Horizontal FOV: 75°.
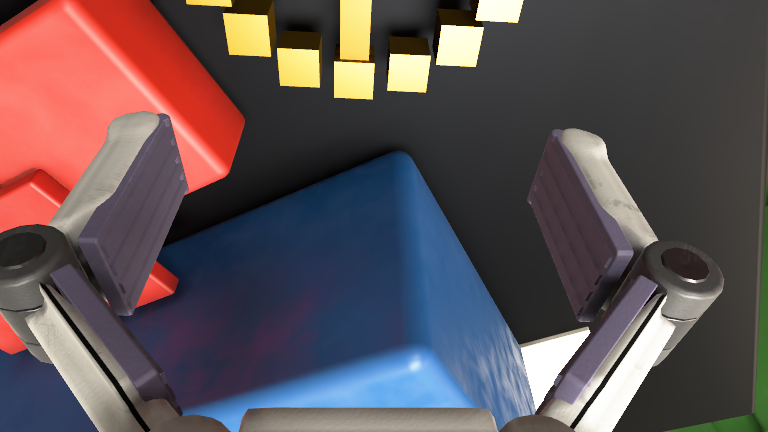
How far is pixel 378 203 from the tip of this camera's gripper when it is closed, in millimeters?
268

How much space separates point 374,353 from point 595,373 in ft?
0.787

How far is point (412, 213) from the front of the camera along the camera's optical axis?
0.387 m

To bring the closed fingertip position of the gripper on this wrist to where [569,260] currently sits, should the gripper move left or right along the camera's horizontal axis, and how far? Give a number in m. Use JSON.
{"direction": "right", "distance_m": 0.049}

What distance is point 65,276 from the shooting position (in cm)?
8.5

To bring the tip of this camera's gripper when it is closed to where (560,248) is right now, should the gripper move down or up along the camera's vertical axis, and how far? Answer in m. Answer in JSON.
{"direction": "down", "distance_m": 0.024}

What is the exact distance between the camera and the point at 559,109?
430mm

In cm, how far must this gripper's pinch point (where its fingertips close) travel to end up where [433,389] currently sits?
22.3

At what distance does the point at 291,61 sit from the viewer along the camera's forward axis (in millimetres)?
343

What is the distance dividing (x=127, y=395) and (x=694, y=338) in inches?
30.81

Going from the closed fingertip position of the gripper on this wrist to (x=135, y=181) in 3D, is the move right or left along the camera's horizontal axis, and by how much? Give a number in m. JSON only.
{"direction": "left", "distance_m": 0.048}

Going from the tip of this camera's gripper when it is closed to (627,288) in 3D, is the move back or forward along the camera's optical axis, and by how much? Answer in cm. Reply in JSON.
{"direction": "back", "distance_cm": 4.1}

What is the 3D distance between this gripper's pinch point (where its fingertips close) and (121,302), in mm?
67

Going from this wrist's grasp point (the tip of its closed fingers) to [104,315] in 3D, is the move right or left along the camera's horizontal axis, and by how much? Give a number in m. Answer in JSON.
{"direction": "left", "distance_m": 0.039}

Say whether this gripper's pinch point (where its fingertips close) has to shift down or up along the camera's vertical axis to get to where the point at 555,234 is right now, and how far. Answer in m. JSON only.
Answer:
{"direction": "down", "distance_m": 0.021}

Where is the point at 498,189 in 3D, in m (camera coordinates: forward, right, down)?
(0.491, 0.113, -0.026)

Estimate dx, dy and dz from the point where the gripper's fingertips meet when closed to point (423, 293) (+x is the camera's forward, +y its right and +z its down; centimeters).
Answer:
(19.9, 3.2, 6.8)

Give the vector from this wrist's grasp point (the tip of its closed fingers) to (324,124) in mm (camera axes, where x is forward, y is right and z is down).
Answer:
(299, -46, -64)

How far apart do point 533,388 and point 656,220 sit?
1.155 feet

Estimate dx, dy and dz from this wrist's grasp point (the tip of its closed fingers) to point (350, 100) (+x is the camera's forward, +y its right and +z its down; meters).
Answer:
(0.284, -0.023, -0.081)
